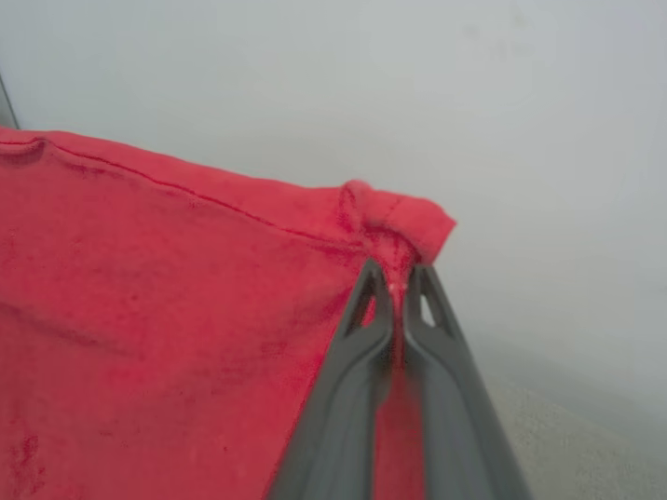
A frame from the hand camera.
[request] What's the z-distance of the point at (472, 219) from the camera? [inches] Digits only.
[reply] 21.0
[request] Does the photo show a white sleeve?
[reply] No
